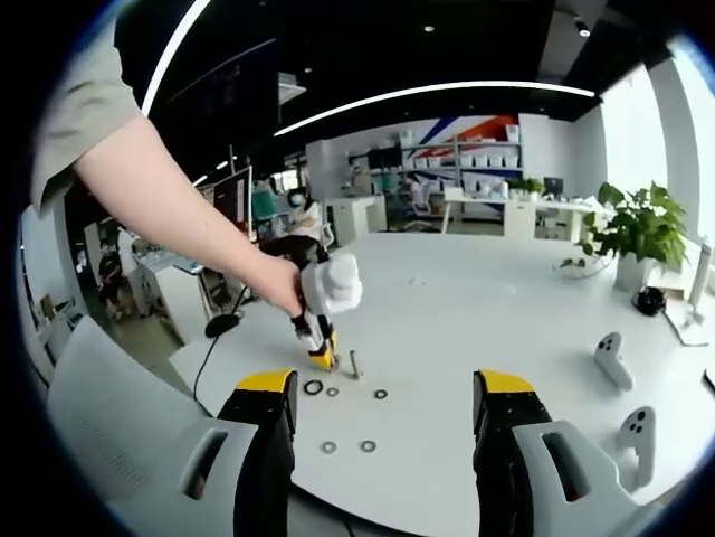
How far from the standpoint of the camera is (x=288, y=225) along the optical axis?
2552mm

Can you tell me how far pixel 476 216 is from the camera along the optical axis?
494.4 cm

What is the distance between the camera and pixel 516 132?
390.1 cm

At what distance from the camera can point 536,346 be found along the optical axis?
1.189 ft

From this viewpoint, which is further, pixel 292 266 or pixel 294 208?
pixel 294 208

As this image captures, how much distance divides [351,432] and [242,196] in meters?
0.772

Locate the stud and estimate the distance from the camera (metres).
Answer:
[354,365], 0.354 metres

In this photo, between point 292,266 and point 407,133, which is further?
point 407,133

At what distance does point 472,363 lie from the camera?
0.364 metres

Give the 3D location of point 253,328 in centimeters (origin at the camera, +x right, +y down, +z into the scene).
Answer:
(-31.5, 15.1, 53.1)

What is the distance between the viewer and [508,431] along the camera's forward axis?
0.177ft

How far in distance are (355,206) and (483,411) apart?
12.309ft

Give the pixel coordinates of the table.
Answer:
[503,302]

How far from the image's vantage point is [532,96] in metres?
3.178

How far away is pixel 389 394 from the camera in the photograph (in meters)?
0.328

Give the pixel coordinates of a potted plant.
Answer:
(637, 229)

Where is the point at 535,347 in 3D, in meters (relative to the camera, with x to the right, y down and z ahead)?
(0.304, 0.150, 0.361)

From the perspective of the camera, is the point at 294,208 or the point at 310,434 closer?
the point at 310,434

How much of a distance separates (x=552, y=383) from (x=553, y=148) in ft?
18.486

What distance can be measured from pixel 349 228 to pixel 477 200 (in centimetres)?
199.6
